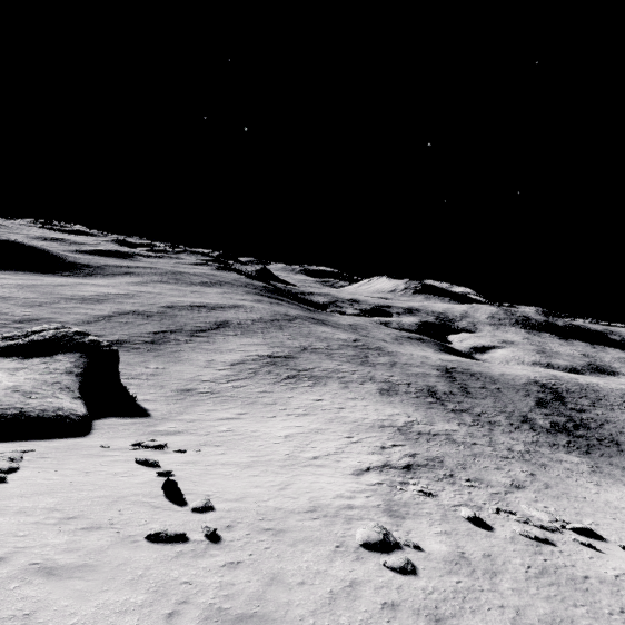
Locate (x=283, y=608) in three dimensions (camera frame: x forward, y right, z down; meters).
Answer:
(7.77, -0.68, 6.82)

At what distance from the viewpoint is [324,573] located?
9501mm

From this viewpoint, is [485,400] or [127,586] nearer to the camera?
[127,586]

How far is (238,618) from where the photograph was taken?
23.4ft

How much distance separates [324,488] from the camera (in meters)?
16.3

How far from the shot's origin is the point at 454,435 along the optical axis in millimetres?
32330

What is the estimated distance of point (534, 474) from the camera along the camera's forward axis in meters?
26.1

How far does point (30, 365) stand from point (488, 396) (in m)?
56.3

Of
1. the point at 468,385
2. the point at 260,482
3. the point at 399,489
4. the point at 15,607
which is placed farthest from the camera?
the point at 468,385

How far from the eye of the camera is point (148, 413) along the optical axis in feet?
92.1

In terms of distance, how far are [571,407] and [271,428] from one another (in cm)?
5281

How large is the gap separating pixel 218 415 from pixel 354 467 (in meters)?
13.5

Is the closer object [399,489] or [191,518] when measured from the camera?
[191,518]

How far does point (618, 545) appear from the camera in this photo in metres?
15.6

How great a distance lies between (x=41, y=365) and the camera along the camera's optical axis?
29.1 meters

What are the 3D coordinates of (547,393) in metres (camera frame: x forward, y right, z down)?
(62.12, 39.99, 14.16)

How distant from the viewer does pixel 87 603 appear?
6649 millimetres

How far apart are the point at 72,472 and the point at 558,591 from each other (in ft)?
58.7

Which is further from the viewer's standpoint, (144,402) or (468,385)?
(468,385)

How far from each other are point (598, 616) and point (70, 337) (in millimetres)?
41372

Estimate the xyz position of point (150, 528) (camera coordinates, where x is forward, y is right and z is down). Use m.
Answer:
(10.00, -4.80, 6.46)

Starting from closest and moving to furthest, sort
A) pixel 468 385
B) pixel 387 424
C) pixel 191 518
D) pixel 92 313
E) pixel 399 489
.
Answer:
pixel 191 518, pixel 399 489, pixel 387 424, pixel 468 385, pixel 92 313

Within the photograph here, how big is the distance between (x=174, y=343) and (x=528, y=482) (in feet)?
159
